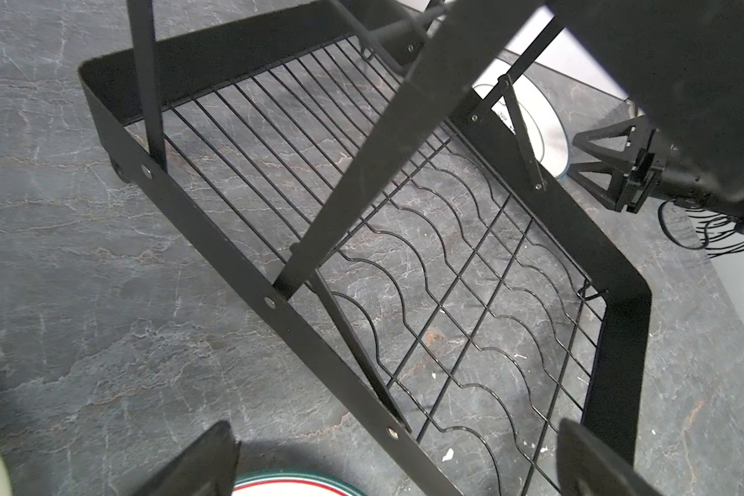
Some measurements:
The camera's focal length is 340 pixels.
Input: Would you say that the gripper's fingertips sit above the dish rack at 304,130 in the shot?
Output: No.
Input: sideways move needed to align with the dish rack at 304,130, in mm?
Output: Looks like 85 mm left.
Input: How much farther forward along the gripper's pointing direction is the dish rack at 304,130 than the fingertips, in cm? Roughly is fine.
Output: 26 cm along the approach axis.
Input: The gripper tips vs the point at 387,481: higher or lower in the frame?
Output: In the frame, the gripper tips appear higher than the point at 387,481.
